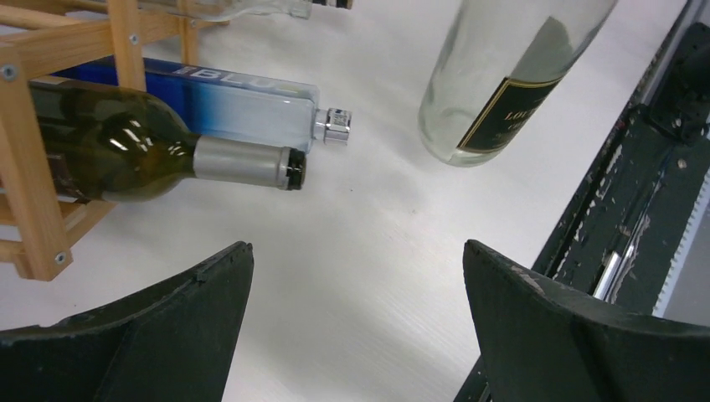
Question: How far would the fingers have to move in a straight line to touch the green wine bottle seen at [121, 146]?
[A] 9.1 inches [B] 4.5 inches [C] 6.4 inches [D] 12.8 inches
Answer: C

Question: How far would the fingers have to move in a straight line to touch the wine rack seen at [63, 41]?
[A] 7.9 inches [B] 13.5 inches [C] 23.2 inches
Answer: A

